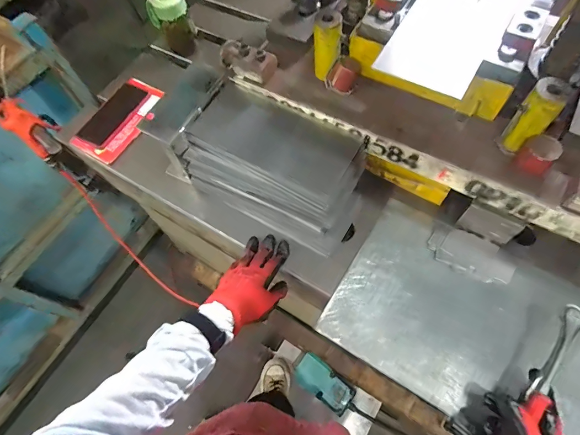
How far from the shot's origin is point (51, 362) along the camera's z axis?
1434 millimetres

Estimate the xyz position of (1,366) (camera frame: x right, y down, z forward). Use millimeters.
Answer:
(-1016, 526, 1256)

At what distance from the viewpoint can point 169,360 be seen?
0.394m

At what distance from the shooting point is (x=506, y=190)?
1.574 feet

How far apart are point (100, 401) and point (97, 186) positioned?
0.613 meters

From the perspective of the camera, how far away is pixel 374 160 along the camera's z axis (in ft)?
1.924

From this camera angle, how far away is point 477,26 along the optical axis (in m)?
0.486

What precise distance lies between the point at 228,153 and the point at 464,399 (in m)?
0.498

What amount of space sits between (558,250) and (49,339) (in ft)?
5.467

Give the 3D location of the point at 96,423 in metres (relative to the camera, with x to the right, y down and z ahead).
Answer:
(-0.177, 0.188, 0.326)

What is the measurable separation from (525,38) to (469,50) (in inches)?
2.80

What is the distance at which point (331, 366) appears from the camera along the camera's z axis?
3.849 feet

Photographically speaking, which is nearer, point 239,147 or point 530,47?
point 530,47

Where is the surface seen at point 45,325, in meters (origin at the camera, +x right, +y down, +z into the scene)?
(-0.929, 0.410, 1.353)

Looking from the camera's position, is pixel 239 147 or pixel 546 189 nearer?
pixel 546 189

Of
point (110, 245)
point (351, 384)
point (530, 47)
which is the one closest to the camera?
point (530, 47)

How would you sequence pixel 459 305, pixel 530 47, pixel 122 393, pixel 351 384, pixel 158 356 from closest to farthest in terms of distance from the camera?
pixel 122 393 → pixel 158 356 → pixel 530 47 → pixel 459 305 → pixel 351 384

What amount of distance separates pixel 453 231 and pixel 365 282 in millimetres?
169

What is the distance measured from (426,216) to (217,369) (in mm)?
957

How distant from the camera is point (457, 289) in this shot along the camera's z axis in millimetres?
547

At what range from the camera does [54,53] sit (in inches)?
35.32

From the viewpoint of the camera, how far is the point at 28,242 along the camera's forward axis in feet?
3.598

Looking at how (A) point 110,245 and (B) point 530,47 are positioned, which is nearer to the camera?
(B) point 530,47
